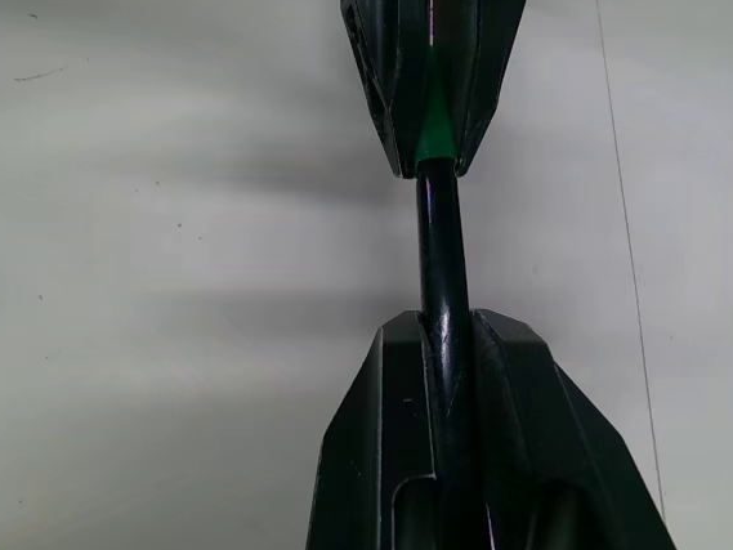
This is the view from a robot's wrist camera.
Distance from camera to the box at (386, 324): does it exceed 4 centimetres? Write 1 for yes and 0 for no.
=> Not in this picture
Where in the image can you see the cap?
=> (436, 133)
